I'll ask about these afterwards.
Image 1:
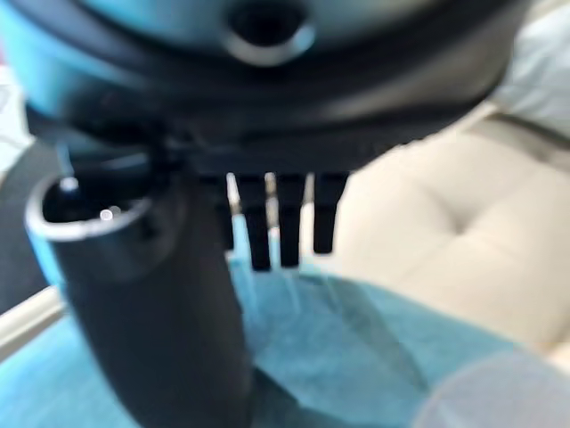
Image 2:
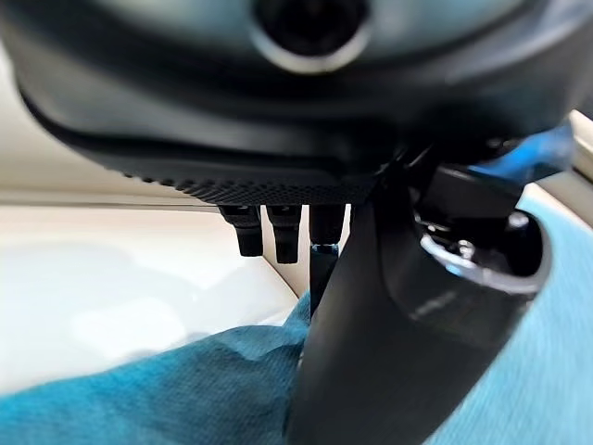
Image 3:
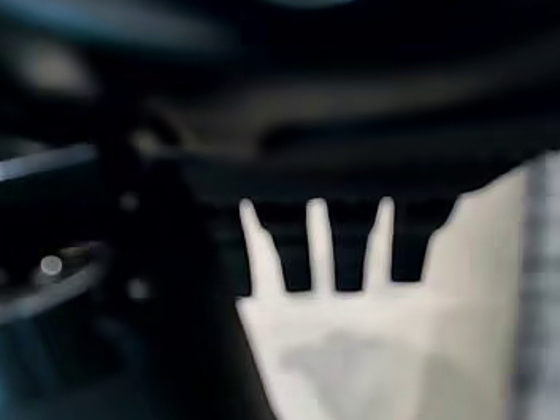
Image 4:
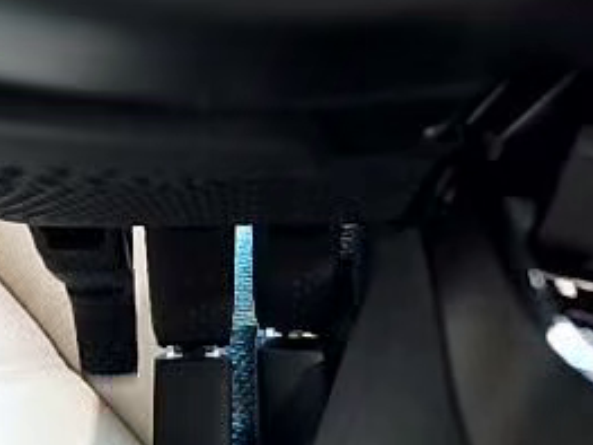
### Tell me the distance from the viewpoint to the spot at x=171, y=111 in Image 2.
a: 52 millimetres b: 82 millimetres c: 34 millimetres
a

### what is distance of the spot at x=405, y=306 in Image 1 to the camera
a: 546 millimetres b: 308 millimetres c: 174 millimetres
c

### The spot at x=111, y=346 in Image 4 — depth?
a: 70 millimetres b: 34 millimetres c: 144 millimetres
c

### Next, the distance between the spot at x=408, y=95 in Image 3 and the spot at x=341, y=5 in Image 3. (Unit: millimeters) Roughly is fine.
13 millimetres

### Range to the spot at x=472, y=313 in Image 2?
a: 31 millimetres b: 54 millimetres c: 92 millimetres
b

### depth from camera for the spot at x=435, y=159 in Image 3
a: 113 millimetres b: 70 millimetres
b

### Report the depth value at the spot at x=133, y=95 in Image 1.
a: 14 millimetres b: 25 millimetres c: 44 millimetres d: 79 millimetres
c

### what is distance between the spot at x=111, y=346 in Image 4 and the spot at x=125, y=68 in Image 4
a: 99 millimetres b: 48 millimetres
a

